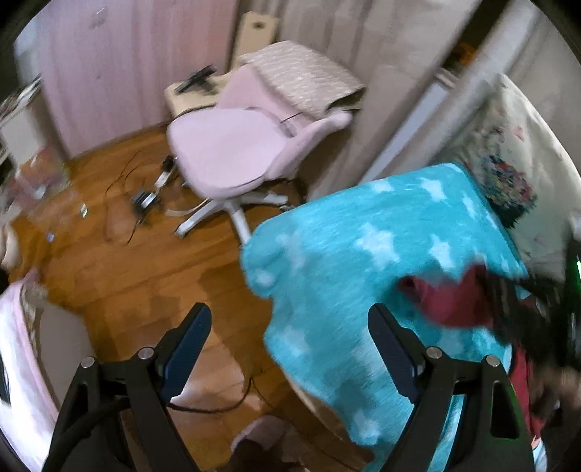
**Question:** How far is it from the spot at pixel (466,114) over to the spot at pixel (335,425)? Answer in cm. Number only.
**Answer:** 67.1

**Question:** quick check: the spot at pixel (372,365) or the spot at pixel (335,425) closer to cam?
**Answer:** spot at pixel (372,365)

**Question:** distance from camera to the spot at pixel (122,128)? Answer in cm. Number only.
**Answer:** 108.8

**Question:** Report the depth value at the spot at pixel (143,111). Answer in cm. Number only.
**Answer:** 110.3

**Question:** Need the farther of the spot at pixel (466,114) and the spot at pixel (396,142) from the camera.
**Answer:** spot at pixel (396,142)

